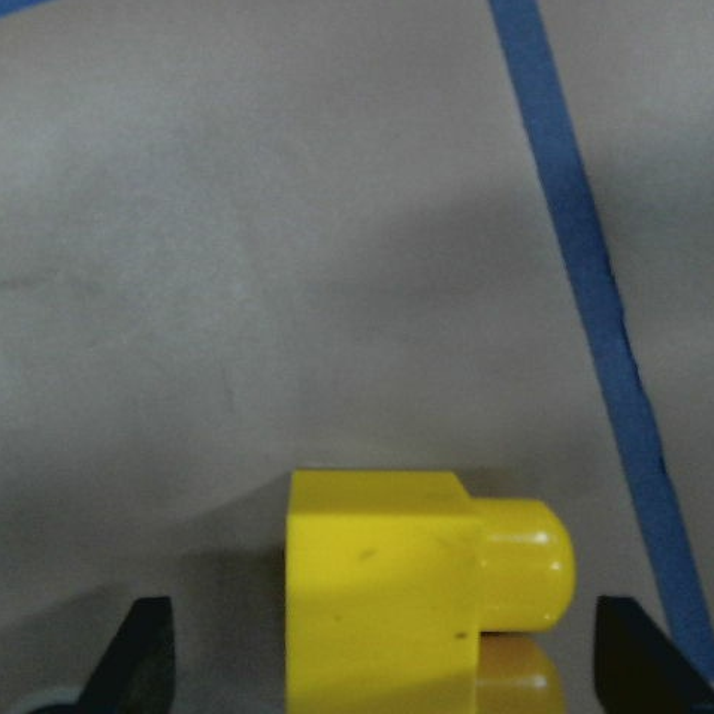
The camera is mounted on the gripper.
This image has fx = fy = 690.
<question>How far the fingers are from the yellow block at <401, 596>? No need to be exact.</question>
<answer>That's about 3 centimeters.</answer>
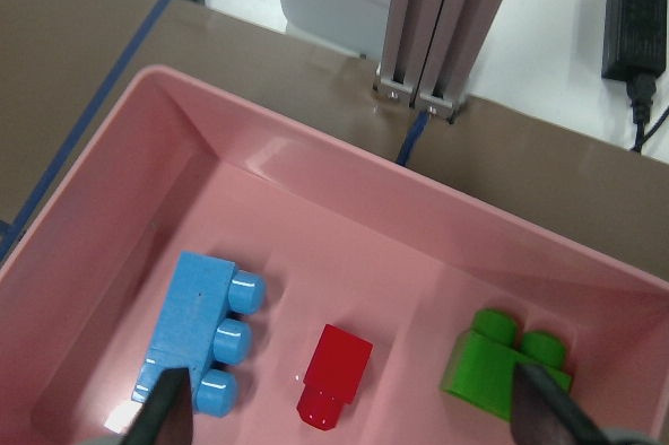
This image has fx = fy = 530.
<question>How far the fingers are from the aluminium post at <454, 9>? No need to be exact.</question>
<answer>That's about 22 centimeters.</answer>
